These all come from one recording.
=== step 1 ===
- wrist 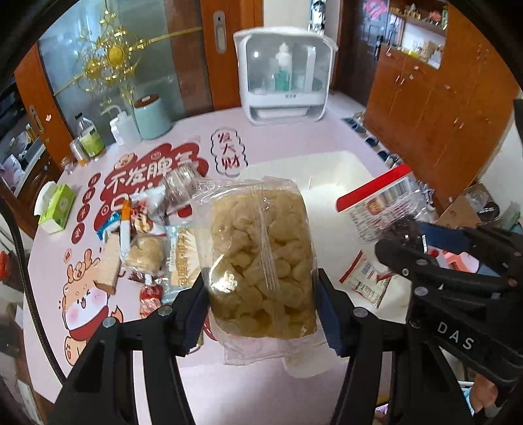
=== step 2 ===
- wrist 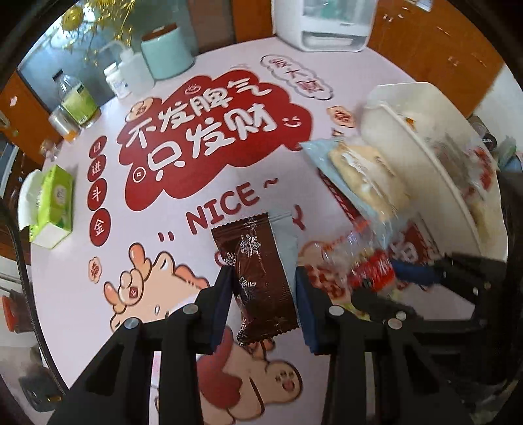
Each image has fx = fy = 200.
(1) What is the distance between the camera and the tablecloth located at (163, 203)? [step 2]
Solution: 9.8 inches.
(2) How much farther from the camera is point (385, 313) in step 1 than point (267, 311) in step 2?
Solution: 5.7 inches.
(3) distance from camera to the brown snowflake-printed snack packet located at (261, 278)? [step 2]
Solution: 4.6 inches.
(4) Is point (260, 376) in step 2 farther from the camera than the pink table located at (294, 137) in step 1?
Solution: No.
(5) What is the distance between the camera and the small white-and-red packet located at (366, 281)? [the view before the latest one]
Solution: 11.2 inches.
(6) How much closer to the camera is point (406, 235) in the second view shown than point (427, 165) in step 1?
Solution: 40.3 inches.
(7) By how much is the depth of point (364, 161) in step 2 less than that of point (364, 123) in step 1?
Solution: 65.3 inches.
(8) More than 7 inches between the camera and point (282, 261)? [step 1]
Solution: No.
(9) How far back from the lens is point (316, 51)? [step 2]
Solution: 14.9 inches.
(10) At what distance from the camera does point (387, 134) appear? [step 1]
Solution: 63.6 inches.
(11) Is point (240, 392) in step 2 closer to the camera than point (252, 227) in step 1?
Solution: No.
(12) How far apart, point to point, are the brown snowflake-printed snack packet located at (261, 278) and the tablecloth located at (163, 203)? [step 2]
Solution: 7.7 inches.
